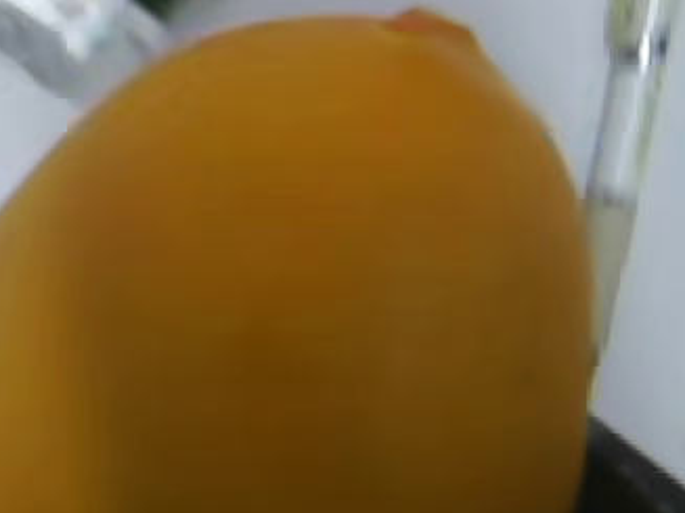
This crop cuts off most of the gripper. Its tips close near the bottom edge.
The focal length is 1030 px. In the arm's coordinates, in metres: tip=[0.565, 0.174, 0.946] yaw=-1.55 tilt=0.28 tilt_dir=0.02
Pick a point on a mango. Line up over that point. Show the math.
Mango: pixel (254, 382)
Going straight down, the gripper lands at: (225, 498)
Error right in the picture ≈ 0.001 m
Error up in the picture ≈ 0.024 m
Picture right, in the arm's axes = (cos(yaw), sin(yaw)) = (cos(-1.55), sin(-1.55)) = (0.021, -1.000)
Picture up, in the arm's axes = (-sin(yaw), cos(yaw)) = (1.000, 0.021)
Move = error right · picture right + error up · picture up = 0.001 · (0.021, -1.000) + 0.024 · (1.000, 0.021) = (0.024, 0.000) m
Target = tip + move = (0.565, 0.174) + (0.024, 0.000) = (0.589, 0.174) m
Distance to move = √(0.024² + 0.000²) = 0.024 m
Lined up already (within 0.02 m)? 0.024 ≥ 0.02, so no
